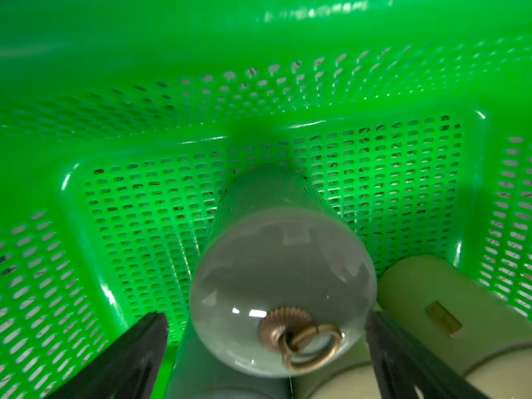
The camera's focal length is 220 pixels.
In this image, the green basket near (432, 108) sits on the gripper's right.
Viewed through the wrist-mounted camera, the green basket is displaced vertically from the gripper's boresight by 7 centimetres up.
The fingertips would draw even with the green basket after a forward move of 10 centimetres.
